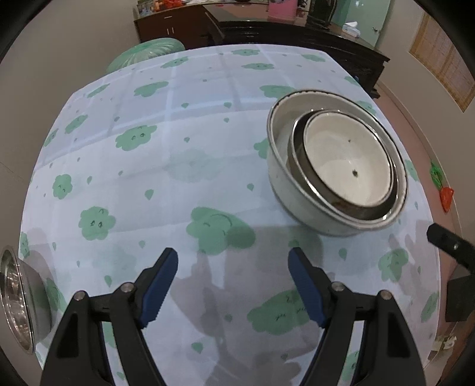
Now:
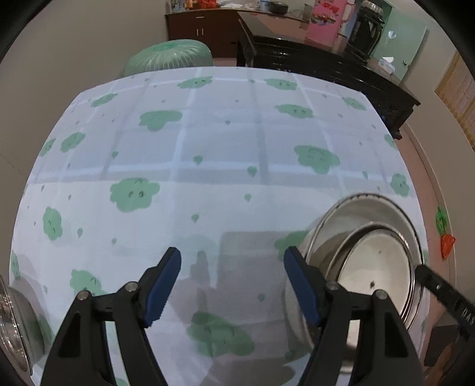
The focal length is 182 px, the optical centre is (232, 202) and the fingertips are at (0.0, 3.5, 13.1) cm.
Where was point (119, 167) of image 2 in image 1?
[121, 125]
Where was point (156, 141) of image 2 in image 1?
[150, 102]
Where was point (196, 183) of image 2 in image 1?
[186, 118]
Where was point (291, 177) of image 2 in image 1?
[259, 104]
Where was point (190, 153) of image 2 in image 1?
[178, 102]
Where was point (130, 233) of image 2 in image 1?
[135, 162]
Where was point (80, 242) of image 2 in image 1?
[89, 187]
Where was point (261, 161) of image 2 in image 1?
[234, 98]
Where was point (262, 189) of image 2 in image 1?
[237, 114]
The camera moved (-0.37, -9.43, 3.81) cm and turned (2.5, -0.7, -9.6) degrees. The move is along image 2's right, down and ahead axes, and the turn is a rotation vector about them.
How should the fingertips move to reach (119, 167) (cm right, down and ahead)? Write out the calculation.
Match in image 1: (121, 125)
Lens distortion: too large to triangulate
Estimated depth ≈ 19.9 cm
Right of the camera ≈ -14.6 cm
Down from the camera ≈ -4.5 cm
From the fingertips = (right, down, depth) − fingertips = (-14.6, -4.5, 19.9) − (0.0, 3.5, 13.1) = (-14.6, -8.0, 6.8) cm
If I closed now, would that point be between the fingertips? no
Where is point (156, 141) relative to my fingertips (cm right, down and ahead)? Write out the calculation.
Match in image 1: (150, 102)
Lens distortion: too large to triangulate
Estimated depth ≈ 21.7 cm
Right of the camera ≈ -10.1 cm
Down from the camera ≈ -8.1 cm
From the fingertips = (right, down, depth) − fingertips = (-10.1, -8.1, 21.7) − (0.0, 3.5, 13.1) = (-10.1, -11.6, 8.6) cm
If I closed now, would that point be between the fingertips? no
